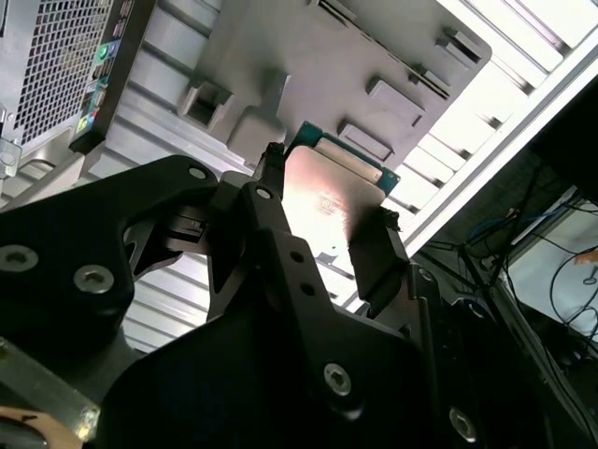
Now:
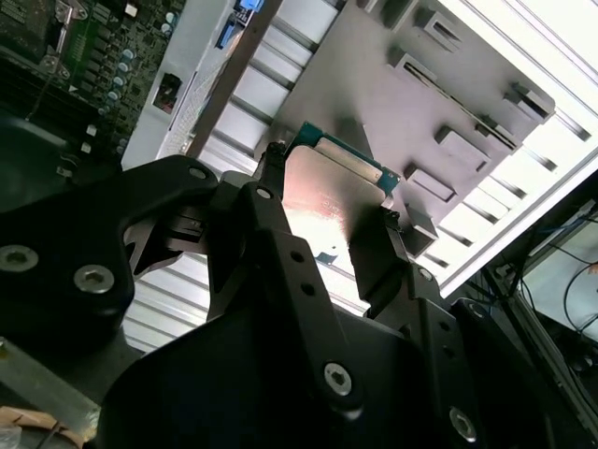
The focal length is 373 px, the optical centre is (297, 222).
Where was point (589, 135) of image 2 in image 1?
[533, 88]
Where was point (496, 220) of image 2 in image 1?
[442, 184]
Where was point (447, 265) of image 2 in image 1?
hidden
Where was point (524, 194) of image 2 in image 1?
[470, 154]
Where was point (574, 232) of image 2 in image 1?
[559, 221]
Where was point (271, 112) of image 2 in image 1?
[191, 63]
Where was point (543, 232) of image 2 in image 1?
[526, 220]
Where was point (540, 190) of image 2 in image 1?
[486, 150]
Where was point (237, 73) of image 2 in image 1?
[146, 16]
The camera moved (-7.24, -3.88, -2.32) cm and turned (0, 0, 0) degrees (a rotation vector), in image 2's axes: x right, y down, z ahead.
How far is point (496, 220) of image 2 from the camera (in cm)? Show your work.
Match in image 1: (442, 184)
Lens distortion: small
Without the rotation = (442, 184) rotated by (0, 0, 0) degrees = (442, 184)
Parallax in x = 442 - 496 = -54 px
Pixels from centre = 442 - 297 = 145 px
Depth = (focal length × move right - pixels from centre × move ahead) / parallax = (373 × (-7.24) - 145 × (-2.32)) / (-54) = (-2700.52 - (-336.4)) / (-54) = -2364.12 / (-54) = 43.8 cm
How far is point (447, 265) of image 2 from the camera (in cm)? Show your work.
Match in image 1: hidden, so can't triangulate
Depth by eye ≈ 46.7 cm
